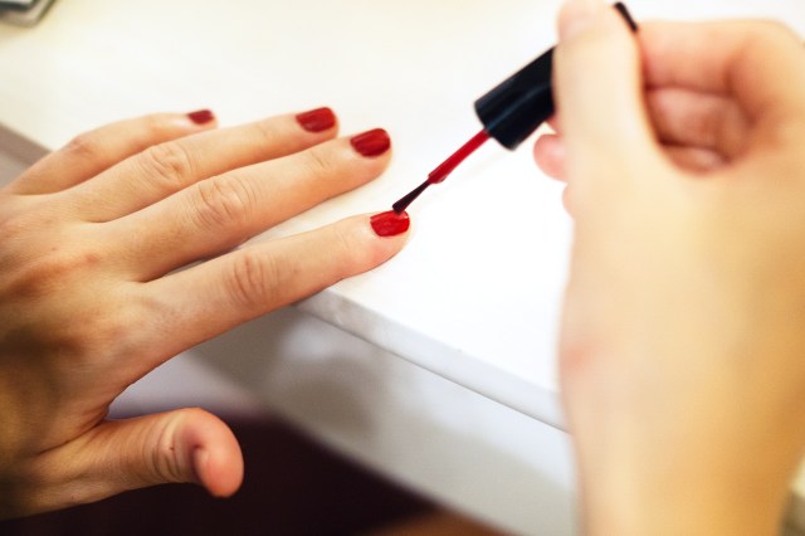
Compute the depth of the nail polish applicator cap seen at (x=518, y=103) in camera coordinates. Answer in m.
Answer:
Close to 0.227 meters.
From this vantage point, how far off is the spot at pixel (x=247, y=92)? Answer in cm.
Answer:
Close to 30.5 centimeters.
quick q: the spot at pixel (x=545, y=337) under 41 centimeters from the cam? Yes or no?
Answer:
yes
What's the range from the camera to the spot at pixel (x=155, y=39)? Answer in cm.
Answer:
The camera is 32.4 centimeters from the spot at pixel (x=155, y=39).
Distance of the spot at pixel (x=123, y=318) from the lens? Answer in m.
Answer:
Close to 0.262 meters.
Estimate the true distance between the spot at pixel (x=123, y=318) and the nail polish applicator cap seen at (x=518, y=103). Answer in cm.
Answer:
Looks like 12.0 centimeters.
